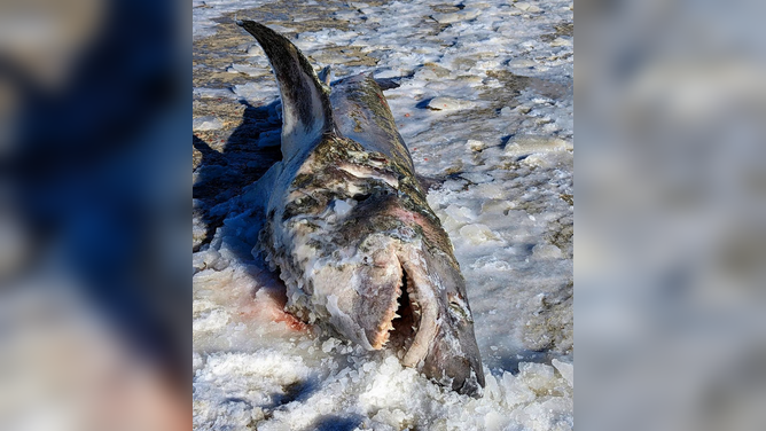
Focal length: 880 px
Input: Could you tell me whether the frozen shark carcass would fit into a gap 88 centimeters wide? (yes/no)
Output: Yes.
